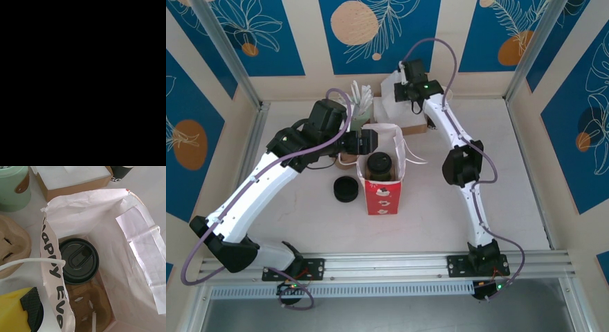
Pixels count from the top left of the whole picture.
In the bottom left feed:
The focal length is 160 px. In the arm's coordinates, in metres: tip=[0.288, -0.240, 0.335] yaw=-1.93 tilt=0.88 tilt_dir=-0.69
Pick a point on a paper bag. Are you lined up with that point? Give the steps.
Paper bag: pixel (149, 260)
Where the gripper would land if it went straight down: (55, 296)
Gap right in the picture ≈ 0.104 m
Gap up in the picture ≈ 0.045 m
Picture right, in the arm's axes = (cos(yaw), sin(yaw)) = (cos(-1.93), sin(-1.93)) = (-0.352, -0.936)
Picture up, in the arm's axes = (-sin(yaw), cos(yaw)) = (0.936, -0.352)
Move = gap right × picture right + gap up × picture up = 0.104 × (-0.352, -0.936) + 0.045 × (0.936, -0.352) = (0.006, -0.113) m
New position = tip + move = (0.288, -0.240) + (0.006, -0.113) = (0.294, -0.353) m
Length of the move = √(0.006² + (-0.113)²) = 0.113 m
Lined up (within 0.02 m)? 0.113 ≥ 0.02, so no
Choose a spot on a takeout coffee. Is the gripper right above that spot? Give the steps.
Takeout coffee: pixel (78, 260)
Where the gripper would land if it went straight down: (55, 296)
Gap right in the picture ≈ 0.025 m
Gap up in the picture ≈ 0.062 m
Picture right, in the arm's axes = (cos(yaw), sin(yaw)) = (cos(-1.93), sin(-1.93)) = (-0.352, -0.936)
Picture up, in the arm's axes = (-sin(yaw), cos(yaw)) = (0.936, -0.352)
Move = gap right × picture right + gap up × picture up = 0.025 × (-0.352, -0.936) + 0.062 × (0.936, -0.352) = (0.049, -0.045) m
New position = tip + move = (0.288, -0.240) + (0.049, -0.045) = (0.337, -0.285) m
Length of the move = √(0.049² + (-0.045)²) = 0.067 m
Lined up (within 0.02 m)? 0.067 ≥ 0.02, so no
